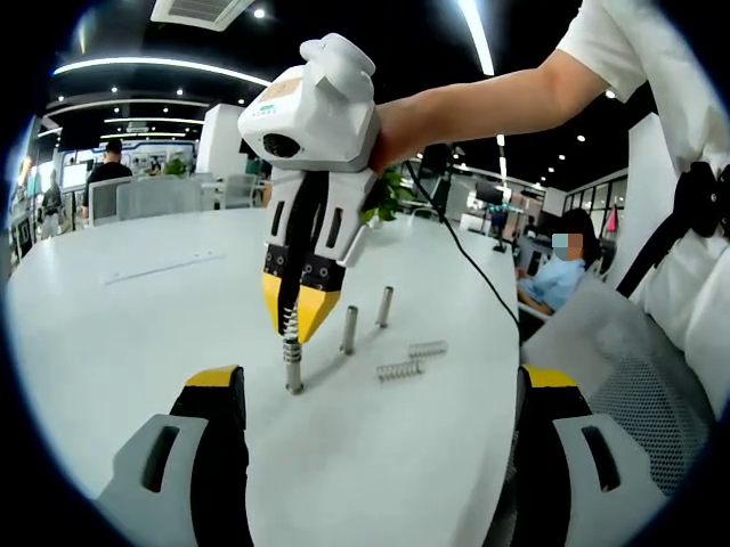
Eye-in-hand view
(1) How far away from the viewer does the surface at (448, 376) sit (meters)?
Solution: 0.246
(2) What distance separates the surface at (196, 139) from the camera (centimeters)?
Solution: 426.8
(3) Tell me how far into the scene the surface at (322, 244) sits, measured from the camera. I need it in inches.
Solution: 5.9
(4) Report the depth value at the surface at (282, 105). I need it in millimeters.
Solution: 90
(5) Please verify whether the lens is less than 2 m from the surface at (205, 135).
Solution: nope
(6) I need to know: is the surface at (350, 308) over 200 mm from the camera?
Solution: yep
